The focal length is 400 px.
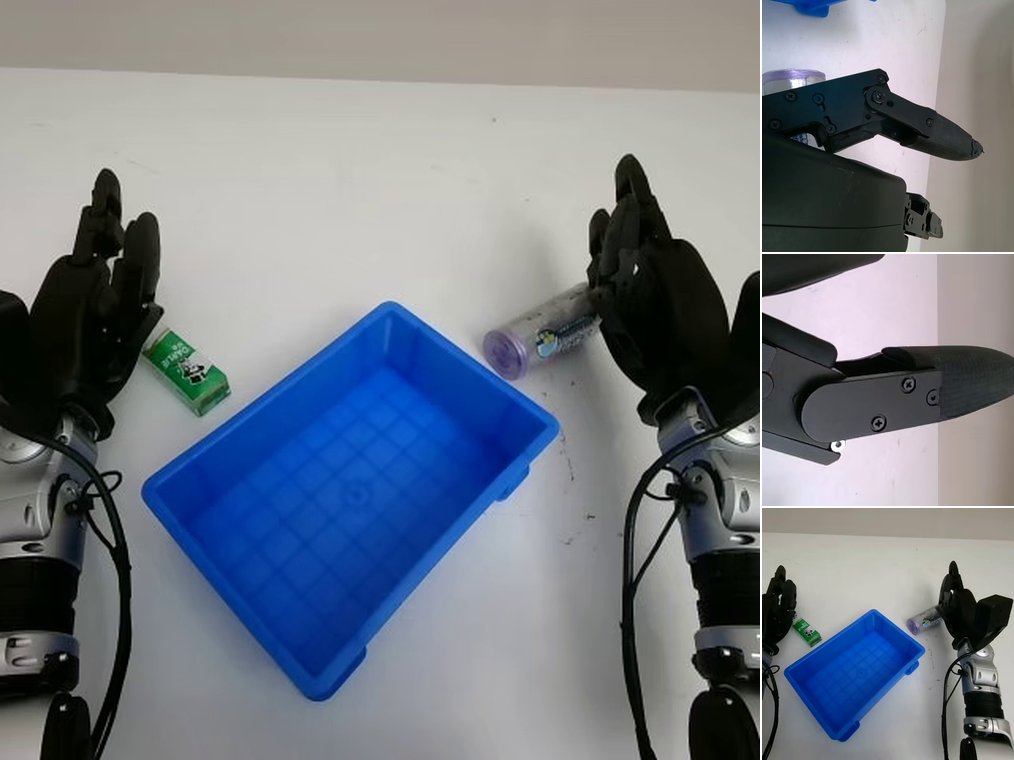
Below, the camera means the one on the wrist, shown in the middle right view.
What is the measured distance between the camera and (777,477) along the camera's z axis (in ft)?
0.63

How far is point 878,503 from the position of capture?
292 millimetres

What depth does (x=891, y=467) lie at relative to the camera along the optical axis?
302mm

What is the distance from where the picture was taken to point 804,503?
0.704ft

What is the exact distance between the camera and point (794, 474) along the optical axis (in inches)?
7.98
